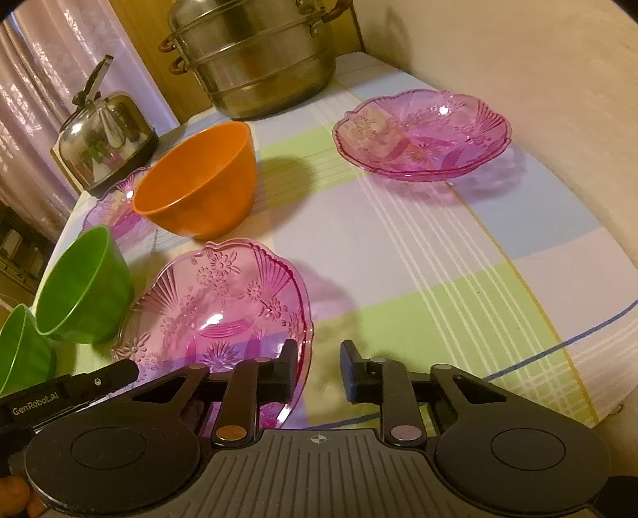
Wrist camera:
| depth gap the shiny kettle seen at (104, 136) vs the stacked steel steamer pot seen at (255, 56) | 7.9 cm |
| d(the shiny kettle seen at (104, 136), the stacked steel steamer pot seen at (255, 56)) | 35.1 cm |
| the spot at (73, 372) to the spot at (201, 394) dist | 34.1 cm |
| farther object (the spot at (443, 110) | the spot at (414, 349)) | the spot at (443, 110) |
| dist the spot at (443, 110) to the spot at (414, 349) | 26.9 cm |
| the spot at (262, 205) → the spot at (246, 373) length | 25.4 cm |
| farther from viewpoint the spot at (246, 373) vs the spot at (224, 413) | the spot at (246, 373) |
